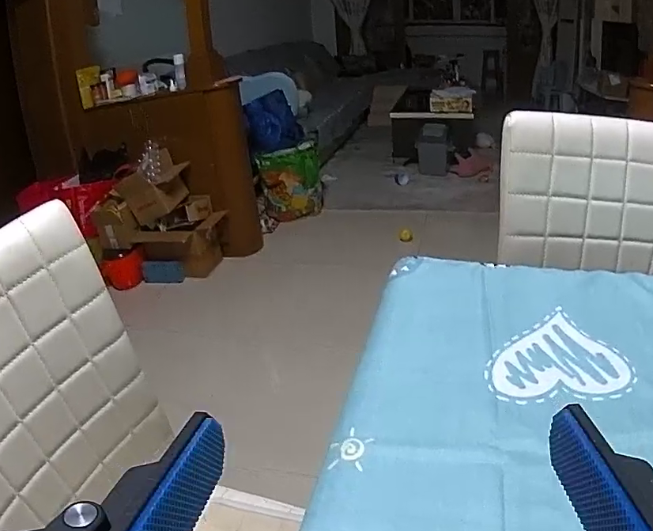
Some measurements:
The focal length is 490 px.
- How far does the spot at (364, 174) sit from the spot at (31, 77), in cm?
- approximately 231.6 cm
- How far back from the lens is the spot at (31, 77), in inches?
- approximately 86.2 in
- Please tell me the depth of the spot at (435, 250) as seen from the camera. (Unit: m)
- approximately 2.329 m
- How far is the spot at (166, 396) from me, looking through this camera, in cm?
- approximately 163.0 cm
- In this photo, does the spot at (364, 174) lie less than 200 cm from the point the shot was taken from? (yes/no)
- no
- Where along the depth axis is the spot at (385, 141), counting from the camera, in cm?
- approximately 409.5 cm
